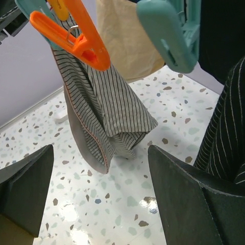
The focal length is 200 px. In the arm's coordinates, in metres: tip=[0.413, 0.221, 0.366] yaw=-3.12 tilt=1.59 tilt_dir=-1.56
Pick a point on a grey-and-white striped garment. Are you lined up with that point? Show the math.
Grey-and-white striped garment: pixel (104, 117)
Spot straight below the gripper: (154, 242)
Gap right in the image ~ -0.032 m
Gap up in the image ~ 0.145 m
Image right, in the arm's axes = (cos(yaw), sin(yaw)) = (cos(-3.12), sin(-3.12)) = (-1.000, -0.022)
Image up, in the arm's axes = (-sin(yaw), cos(yaw)) = (0.022, -1.000)
Move = gap right * image right + gap up * image up = -0.032 * (-1.000, -0.022) + 0.145 * (0.022, -1.000) = (0.035, -0.144) m
Goal = tip + move = (0.413, 0.221) + (0.035, -0.144) = (0.448, 0.077) m
Length of the move = sqrt(0.035**2 + (-0.144)**2) = 0.148 m
Lined up (within 0.02 m)? 0.148 >= 0.02, so no
